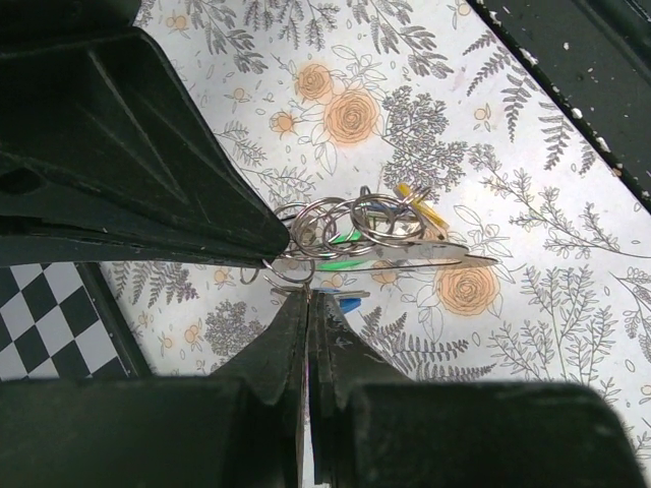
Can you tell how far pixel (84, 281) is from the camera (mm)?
approximately 384 mm
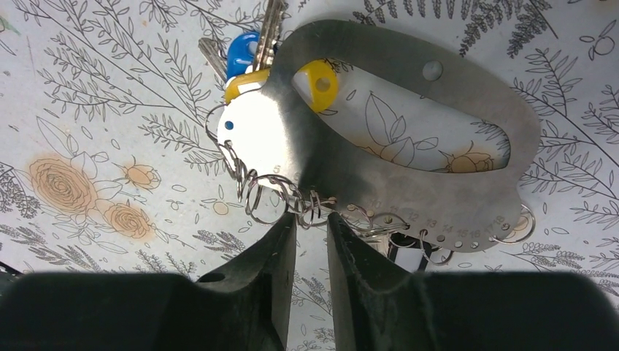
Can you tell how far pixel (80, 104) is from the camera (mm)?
approximately 157 mm
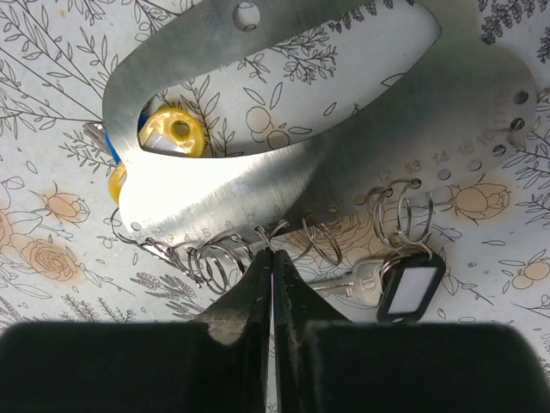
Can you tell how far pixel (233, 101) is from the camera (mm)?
approximately 130 mm
